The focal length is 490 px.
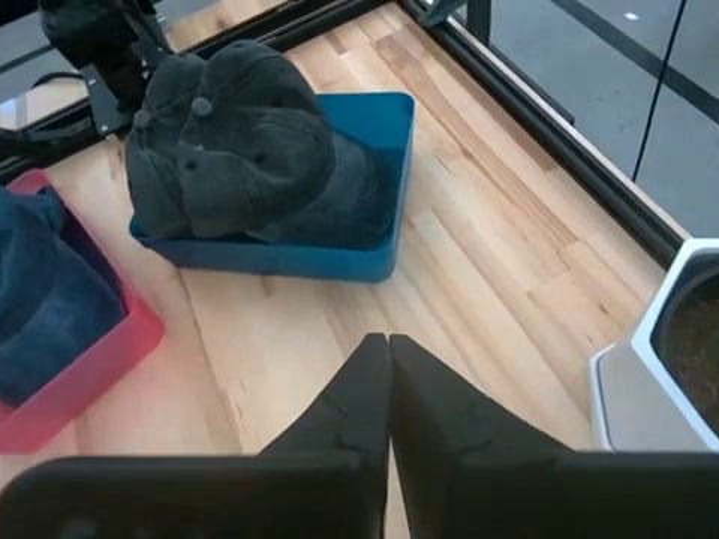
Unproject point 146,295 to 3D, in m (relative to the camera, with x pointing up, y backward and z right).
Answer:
(-0.027, -0.492, -0.220)

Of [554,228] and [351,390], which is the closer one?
[351,390]

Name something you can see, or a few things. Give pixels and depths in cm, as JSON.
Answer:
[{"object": "blue denim hat", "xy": [5, 292], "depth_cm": 40.7}, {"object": "dark grey hat", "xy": [235, 142], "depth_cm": 40.9}]

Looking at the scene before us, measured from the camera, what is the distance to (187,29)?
708 mm

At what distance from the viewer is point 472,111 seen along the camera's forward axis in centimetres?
54.5

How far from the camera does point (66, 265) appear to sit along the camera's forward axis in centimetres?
45.7

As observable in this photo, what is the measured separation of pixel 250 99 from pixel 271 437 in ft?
0.972

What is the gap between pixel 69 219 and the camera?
49.6cm

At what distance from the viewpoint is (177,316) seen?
1.557 feet

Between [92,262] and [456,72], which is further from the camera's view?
[456,72]

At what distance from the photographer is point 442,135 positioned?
21.05 inches

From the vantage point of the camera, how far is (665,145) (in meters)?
1.518

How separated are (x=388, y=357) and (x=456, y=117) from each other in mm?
500

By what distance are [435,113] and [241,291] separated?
0.292m

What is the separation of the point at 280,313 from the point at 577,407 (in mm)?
264

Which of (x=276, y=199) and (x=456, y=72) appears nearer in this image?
(x=276, y=199)

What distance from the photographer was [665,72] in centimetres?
166.1

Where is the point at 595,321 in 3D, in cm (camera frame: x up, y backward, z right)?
(-4.3, -40.8, 19.5)
